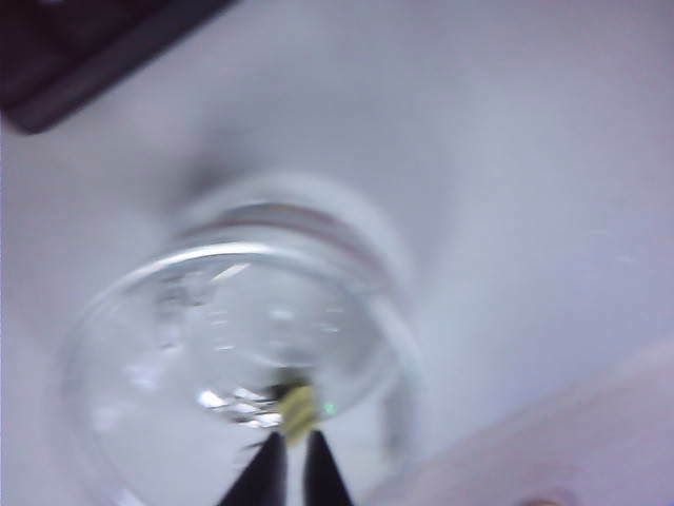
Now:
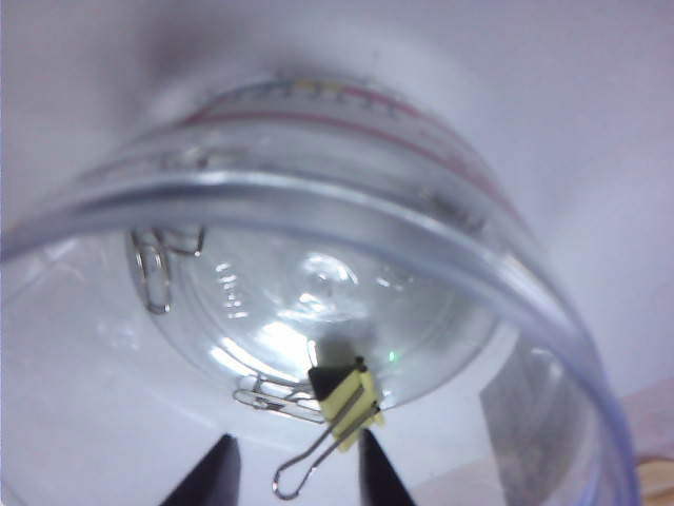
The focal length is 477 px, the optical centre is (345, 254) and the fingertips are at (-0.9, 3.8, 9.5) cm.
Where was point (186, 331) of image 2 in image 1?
[188, 369]
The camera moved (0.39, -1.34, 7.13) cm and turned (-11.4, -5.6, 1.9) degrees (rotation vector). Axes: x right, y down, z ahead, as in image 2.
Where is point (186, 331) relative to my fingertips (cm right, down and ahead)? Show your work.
Match in image 1: (188, 369)
Lens distortion: small
Without the rotation = (188, 369) rotated by (11.4, 5.6, -1.9) degrees = (244, 274)
Shift in x = 244 - 186 = 58 px
Pixels from centre = 244 - 345 = -101 px
Depth = (focal length * move right - pixels from centre * move ahead) / shift = (477 * 0.39 - (-101) * 7.13) / 58 = (186.03 - (-720.13)) / 58 = 906.16 / 58 = 15.6 cm
Right of the camera = (x - centre x) * depth / focal length = (186 - 345) * 15.6 / 477 = -5.2 cm
Down from the camera = (y - centre y) * depth / focal length = (331 - 254) * 15.6 / 477 = 2.5 cm
From the fingertips = (right, down, depth) - fingertips = (-5.2, 2.5, 15.6) - (-0.9, 3.8, 9.5) = (-4.3, -1.3, 6.1) cm
Between the fingers? no
